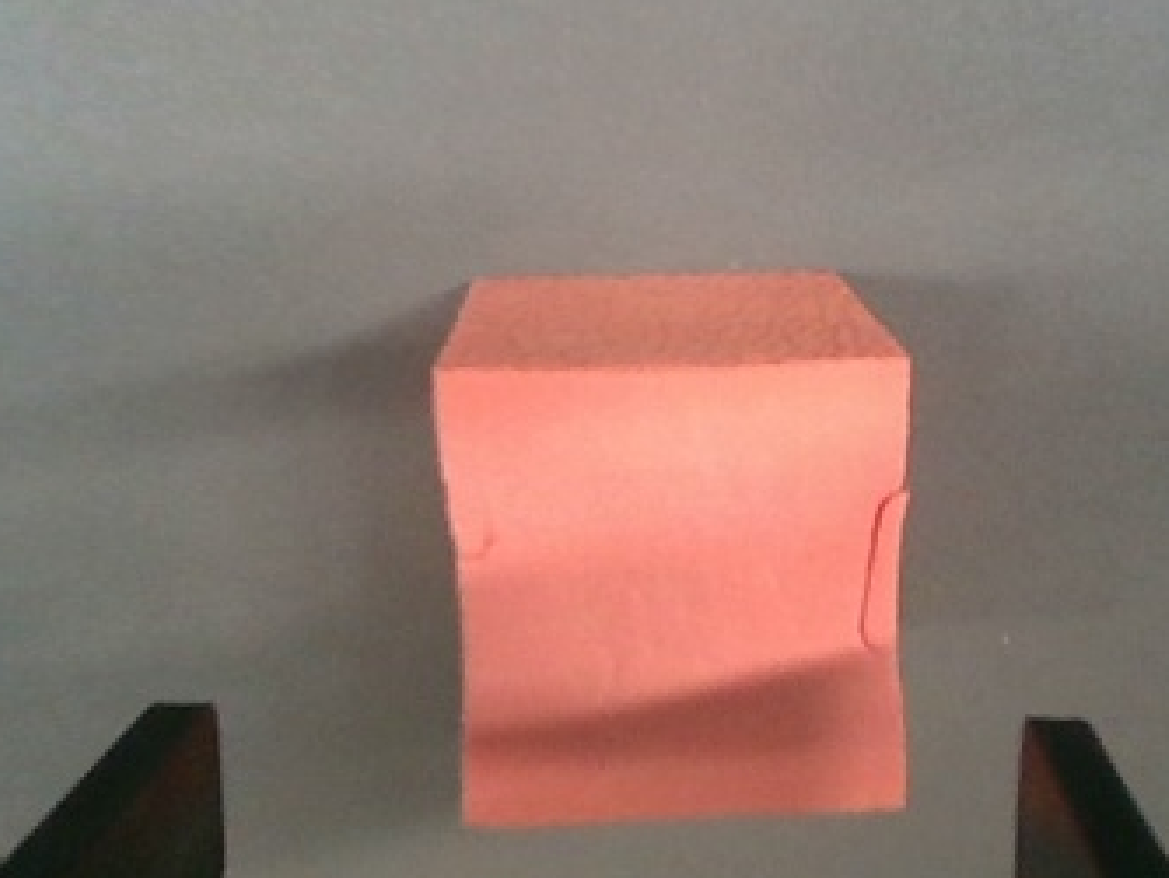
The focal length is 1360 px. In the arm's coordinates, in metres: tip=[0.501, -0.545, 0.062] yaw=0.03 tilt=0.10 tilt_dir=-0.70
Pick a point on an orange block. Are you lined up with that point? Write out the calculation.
Orange block: pixel (670, 449)
Going straight down, the gripper lands at: (621, 763)
Error right in the picture: about 0.006 m
Error up in the picture: about 0.042 m
Picture right, in the arm's axes = (cos(yaw), sin(yaw)) = (cos(0.03), sin(0.03)) = (1.000, 0.030)
Picture up, in the arm's axes = (-sin(yaw), cos(yaw)) = (-0.030, 1.000)
Move = error right * picture right + error up * picture up = 0.006 * (1.000, 0.030) + 0.042 * (-0.030, 1.000) = (0.005, 0.042) m
Goal = tip + move = (0.501, -0.545) + (0.005, 0.042) = (0.506, -0.503) m
Length of the move = sqrt(0.005^2 + 0.042^2) = 0.042 m
Lined up (within 0.02 m)? 0.042 >= 0.02, so no
